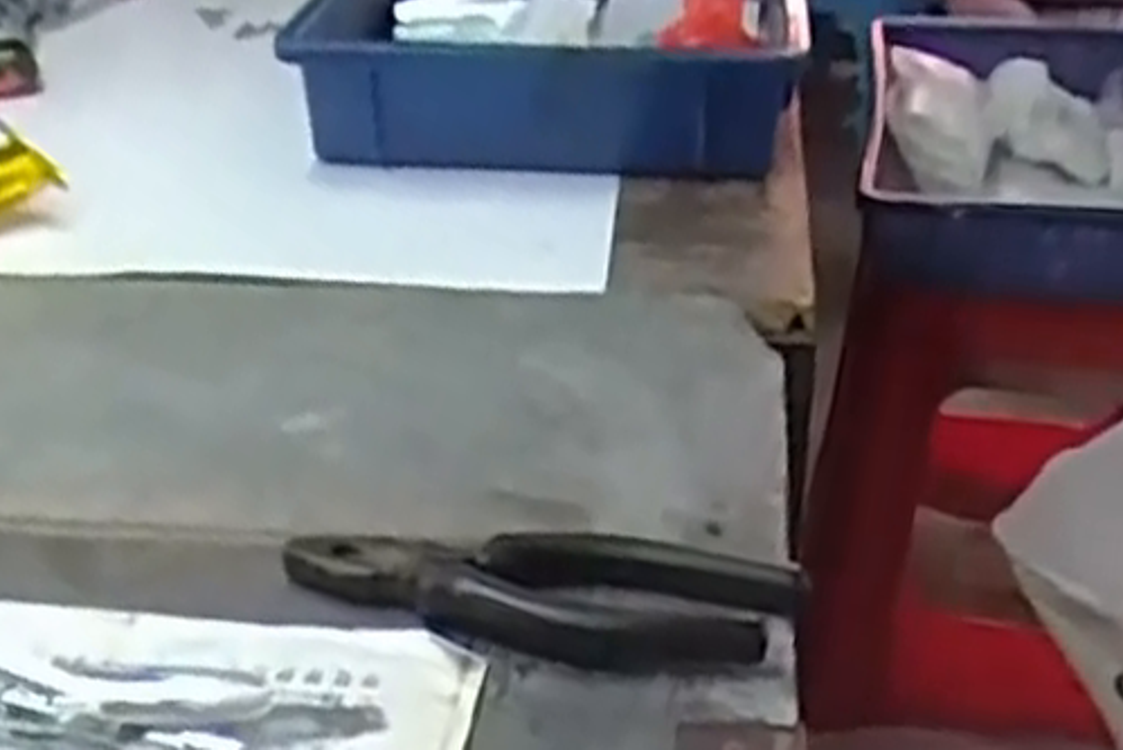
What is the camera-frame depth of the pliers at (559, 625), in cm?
49.1
